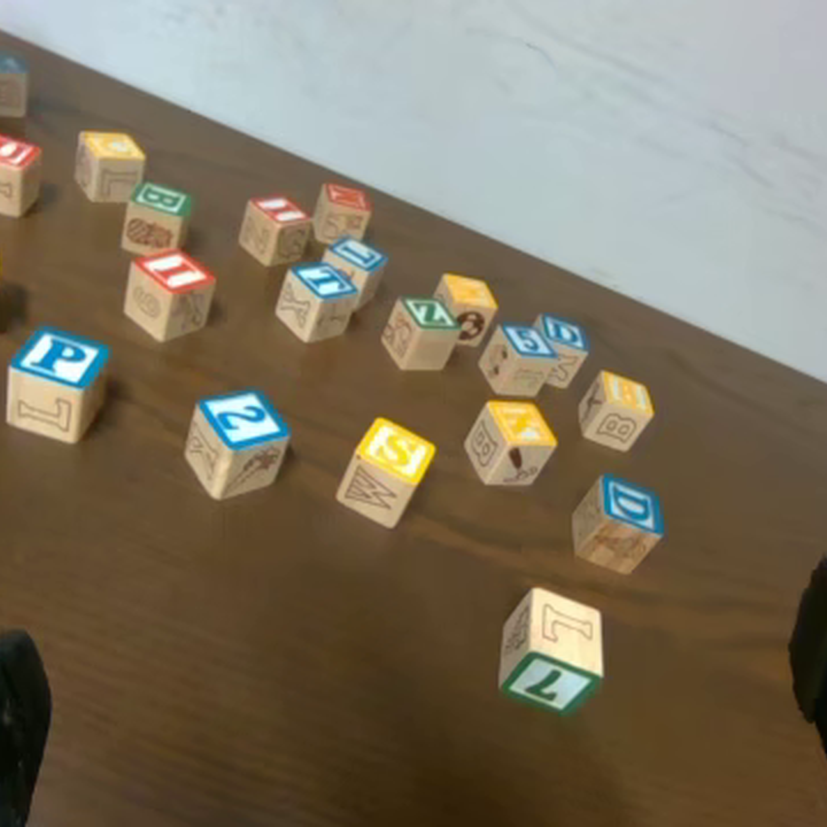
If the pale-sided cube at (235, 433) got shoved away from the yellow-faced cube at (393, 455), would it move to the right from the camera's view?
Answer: no
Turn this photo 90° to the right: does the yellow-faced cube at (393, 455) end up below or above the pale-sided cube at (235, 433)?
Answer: below
